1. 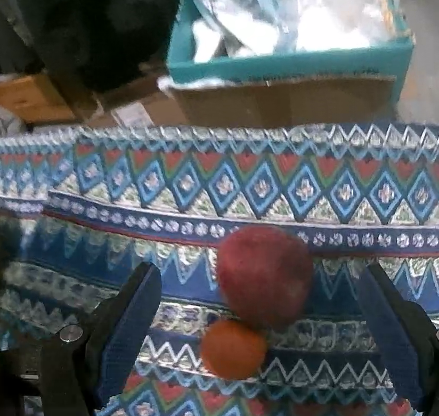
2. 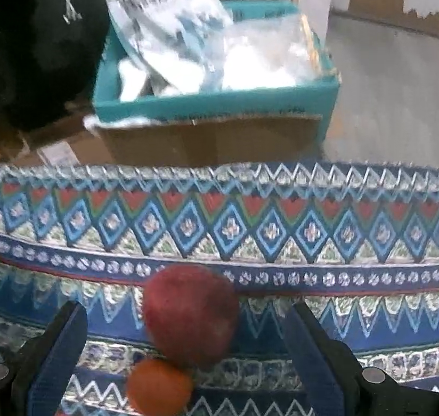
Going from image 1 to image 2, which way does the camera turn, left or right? right
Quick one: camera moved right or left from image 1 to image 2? right
